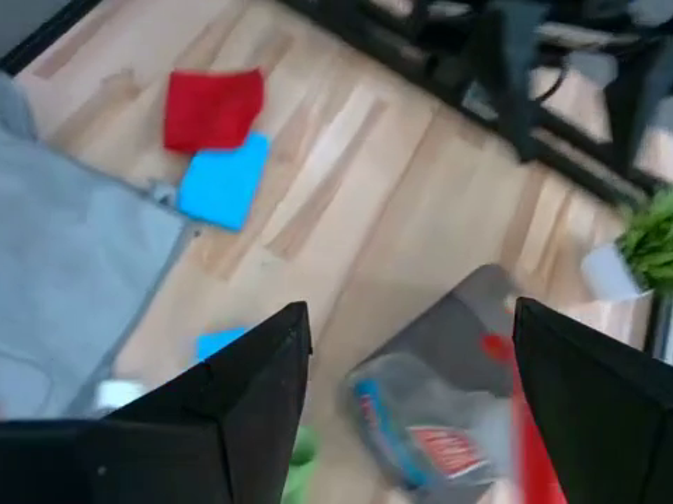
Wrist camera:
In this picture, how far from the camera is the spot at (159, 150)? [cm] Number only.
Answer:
46.4
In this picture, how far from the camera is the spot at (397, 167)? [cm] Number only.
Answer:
51.6
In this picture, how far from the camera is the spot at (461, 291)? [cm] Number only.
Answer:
47.6
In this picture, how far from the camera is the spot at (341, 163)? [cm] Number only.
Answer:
50.3
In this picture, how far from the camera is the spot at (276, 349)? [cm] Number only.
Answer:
8.1
